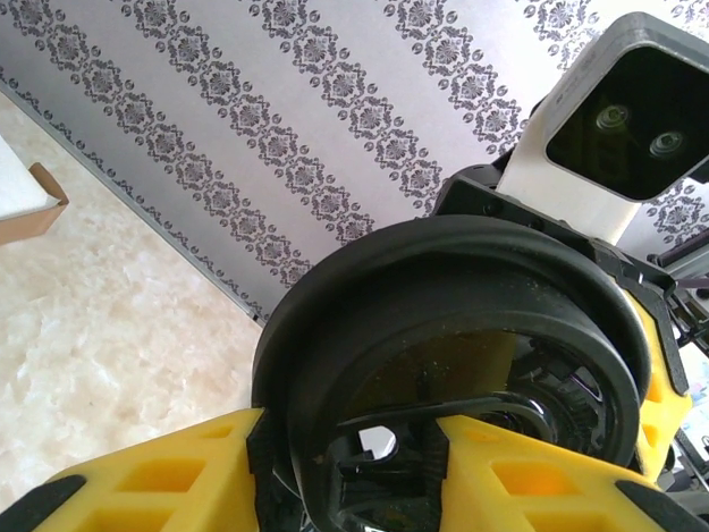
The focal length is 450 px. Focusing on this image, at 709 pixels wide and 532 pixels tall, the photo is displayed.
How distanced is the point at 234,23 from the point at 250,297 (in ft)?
1.448

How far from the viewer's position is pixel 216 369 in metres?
0.600

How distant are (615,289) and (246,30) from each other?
0.640m

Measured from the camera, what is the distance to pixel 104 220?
596 mm

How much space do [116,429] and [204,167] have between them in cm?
41.2

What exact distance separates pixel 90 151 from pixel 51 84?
105mm

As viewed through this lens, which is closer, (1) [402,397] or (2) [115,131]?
(1) [402,397]

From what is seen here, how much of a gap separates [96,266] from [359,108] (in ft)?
1.338

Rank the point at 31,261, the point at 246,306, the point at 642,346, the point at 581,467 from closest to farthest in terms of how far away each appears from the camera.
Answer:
the point at 581,467, the point at 642,346, the point at 31,261, the point at 246,306

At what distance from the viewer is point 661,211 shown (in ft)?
2.174

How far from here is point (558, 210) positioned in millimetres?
162

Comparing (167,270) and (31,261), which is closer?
(31,261)

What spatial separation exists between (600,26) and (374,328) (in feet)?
2.184

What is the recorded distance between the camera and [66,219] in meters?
0.544

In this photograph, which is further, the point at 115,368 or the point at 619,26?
the point at 115,368

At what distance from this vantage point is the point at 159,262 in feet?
2.070

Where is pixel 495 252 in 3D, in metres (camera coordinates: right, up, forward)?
(0.026, 0.003, 0.084)

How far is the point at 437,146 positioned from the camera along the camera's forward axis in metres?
0.660

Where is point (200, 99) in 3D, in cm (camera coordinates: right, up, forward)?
(-22.7, 24.6, 65.1)

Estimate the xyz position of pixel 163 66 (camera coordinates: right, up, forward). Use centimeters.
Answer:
(-27.4, 28.7, 63.2)

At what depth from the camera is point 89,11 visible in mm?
605

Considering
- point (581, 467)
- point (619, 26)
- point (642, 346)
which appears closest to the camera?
point (581, 467)

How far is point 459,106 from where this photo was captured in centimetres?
63.0
